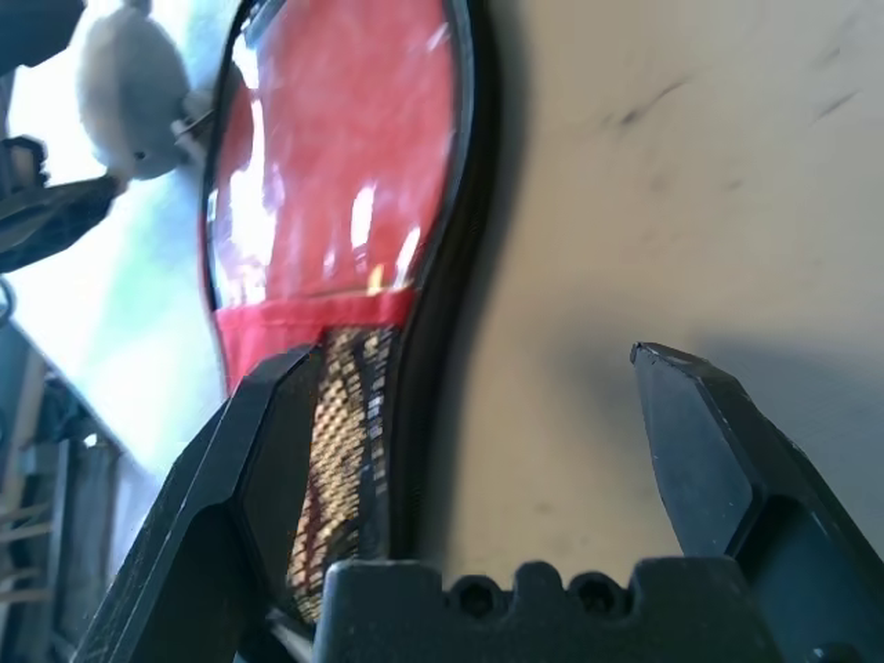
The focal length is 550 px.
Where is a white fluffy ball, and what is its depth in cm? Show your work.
Position in the image: (133, 90)
Opposite edges: (80, 118), (184, 71)
Size in the image = √((184 - 80)² + (118 - 71)²) = 114 px
Physical size ≈ 6.7 cm
Depth = focal length × physical size / size in the image = 550 × 6.7 / 114 = 32.3 cm
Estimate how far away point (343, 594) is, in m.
0.06
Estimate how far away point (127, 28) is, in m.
0.30
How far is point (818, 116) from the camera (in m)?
0.13
